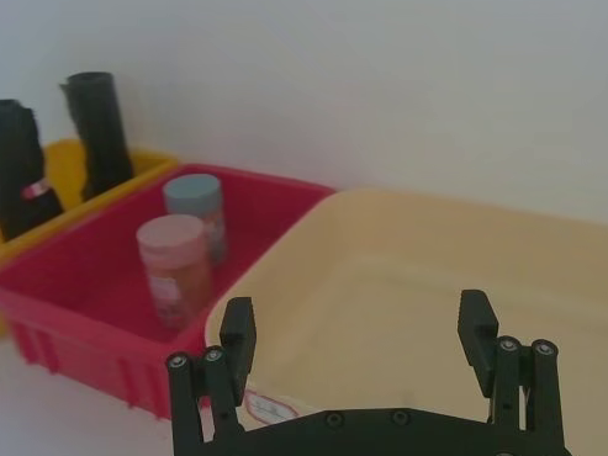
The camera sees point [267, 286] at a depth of 35.4 centimetres.
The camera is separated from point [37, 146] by 41.5 centimetres.
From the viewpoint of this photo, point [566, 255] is 37.0 centimetres away.
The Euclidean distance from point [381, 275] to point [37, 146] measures 31.5 centimetres.
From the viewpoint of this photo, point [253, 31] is 43.1 centimetres away.
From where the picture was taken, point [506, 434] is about 10.7 centimetres away.
